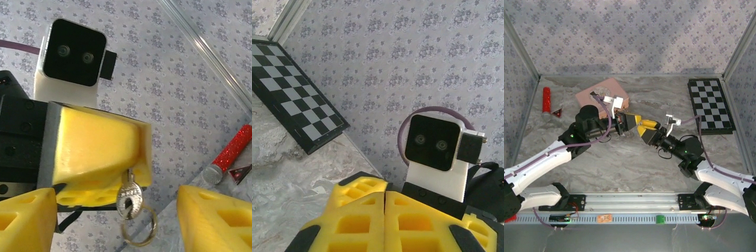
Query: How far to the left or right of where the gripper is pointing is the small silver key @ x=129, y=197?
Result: right by 0.5 cm
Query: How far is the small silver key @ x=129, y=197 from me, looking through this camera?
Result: ~9.2 cm
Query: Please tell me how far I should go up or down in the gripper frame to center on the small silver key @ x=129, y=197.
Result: up by 0.1 cm
